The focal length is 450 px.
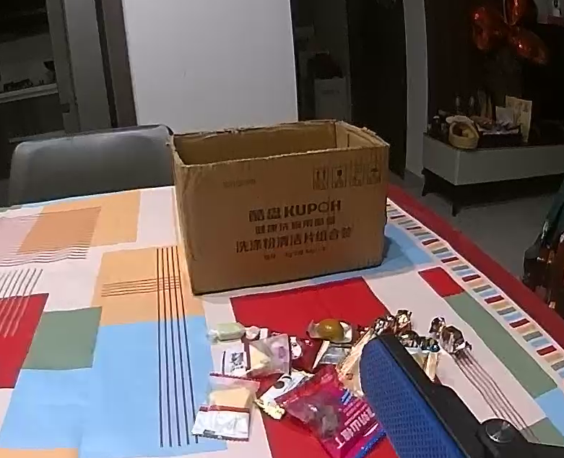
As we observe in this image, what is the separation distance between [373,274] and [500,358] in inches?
7.66

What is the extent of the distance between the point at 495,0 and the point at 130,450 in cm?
310.1

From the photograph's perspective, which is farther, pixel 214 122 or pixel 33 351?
pixel 214 122

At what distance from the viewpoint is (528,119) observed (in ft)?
8.063

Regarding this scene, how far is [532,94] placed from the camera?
102.31 inches

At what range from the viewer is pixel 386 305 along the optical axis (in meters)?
0.470

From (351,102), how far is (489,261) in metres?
3.428

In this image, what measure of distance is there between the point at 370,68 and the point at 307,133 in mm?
3000

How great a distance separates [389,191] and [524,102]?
2289 millimetres

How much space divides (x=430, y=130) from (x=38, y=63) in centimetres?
313.2

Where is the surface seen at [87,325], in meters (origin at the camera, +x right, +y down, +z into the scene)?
(-0.203, 0.105, 0.432)

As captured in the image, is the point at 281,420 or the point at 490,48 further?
the point at 490,48

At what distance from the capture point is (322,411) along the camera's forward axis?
0.310 metres

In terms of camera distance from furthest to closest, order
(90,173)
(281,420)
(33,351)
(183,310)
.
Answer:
(90,173)
(183,310)
(33,351)
(281,420)

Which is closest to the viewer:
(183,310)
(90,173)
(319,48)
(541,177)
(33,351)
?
(33,351)

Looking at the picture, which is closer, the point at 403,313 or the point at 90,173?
the point at 403,313

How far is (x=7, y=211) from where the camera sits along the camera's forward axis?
0.732m

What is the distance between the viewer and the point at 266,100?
159.3 cm

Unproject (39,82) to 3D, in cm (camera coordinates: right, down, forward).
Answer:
(-193.4, -120.9, 308.4)

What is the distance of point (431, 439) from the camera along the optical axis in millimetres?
79

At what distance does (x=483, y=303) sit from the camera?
463 millimetres

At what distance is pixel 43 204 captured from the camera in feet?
2.500

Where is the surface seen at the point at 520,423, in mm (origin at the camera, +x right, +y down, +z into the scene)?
(206, 157, 305)
